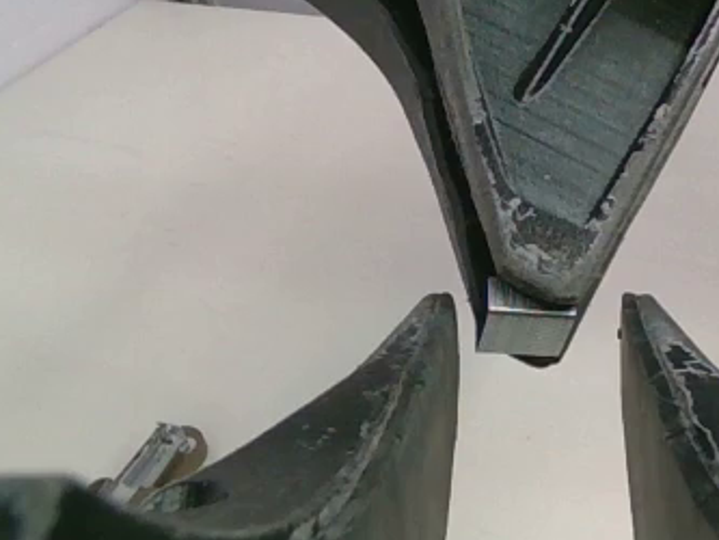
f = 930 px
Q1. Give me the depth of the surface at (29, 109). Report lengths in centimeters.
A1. approximately 79.6 cm

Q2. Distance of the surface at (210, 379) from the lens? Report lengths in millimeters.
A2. approximately 516 mm

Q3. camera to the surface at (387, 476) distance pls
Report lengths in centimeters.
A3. approximately 8.2 cm

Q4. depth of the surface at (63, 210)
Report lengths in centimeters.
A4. approximately 67.2 cm

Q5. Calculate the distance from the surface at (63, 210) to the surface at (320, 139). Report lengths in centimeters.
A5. approximately 17.5 cm

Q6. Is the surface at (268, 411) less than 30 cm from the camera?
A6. no

